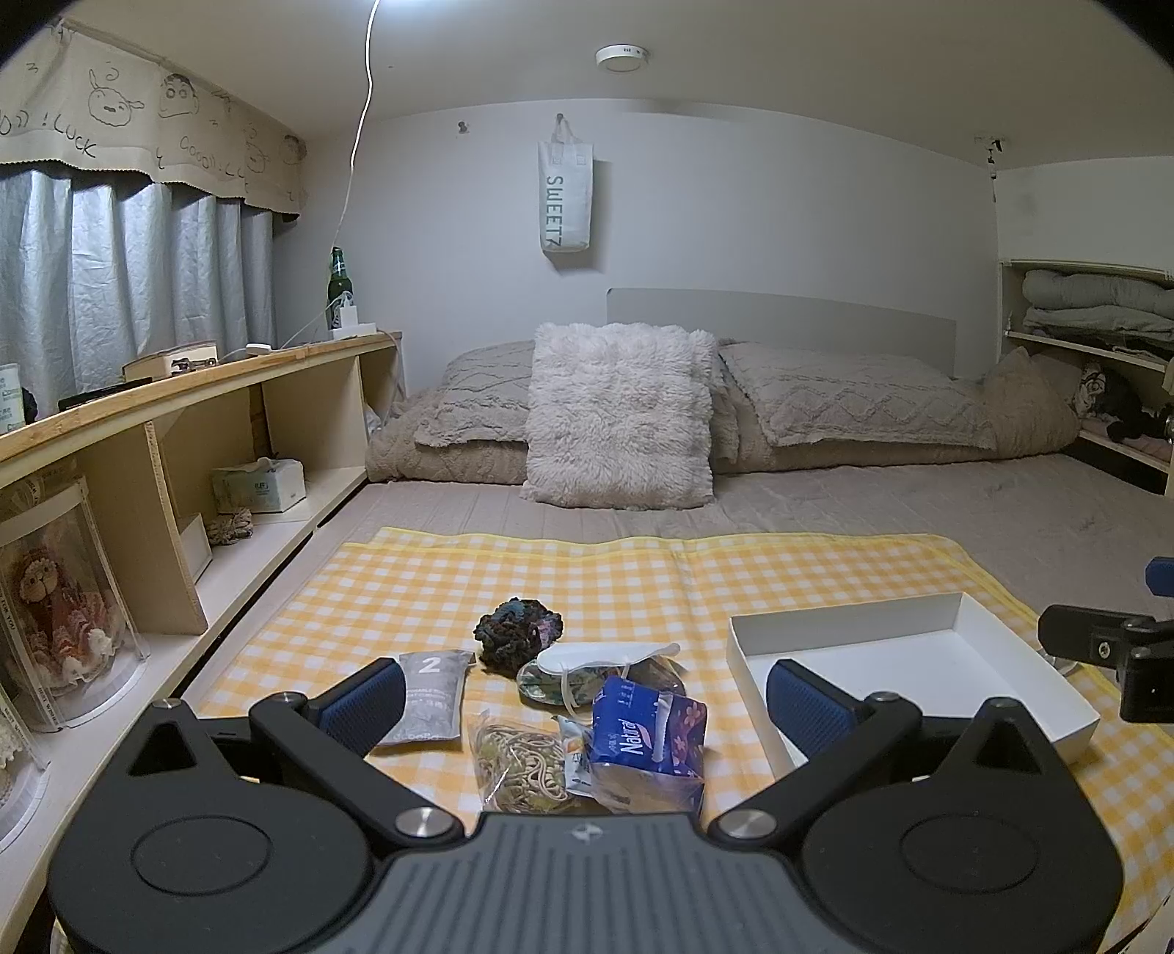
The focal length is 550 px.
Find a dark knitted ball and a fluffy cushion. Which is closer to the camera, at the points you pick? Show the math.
Dark knitted ball: at (519, 627), depth ≈ 55.6 cm
Fluffy cushion: at (621, 405), depth ≈ 99.5 cm
Comparison: 55.6 < 99.5
Answer: dark knitted ball
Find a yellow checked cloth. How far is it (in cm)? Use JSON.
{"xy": [401, 591], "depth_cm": 70.0}
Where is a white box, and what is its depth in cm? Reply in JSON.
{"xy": [266, 485], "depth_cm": 85.9}
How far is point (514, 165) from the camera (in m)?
1.21
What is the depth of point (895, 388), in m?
1.20
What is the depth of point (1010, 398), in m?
1.22
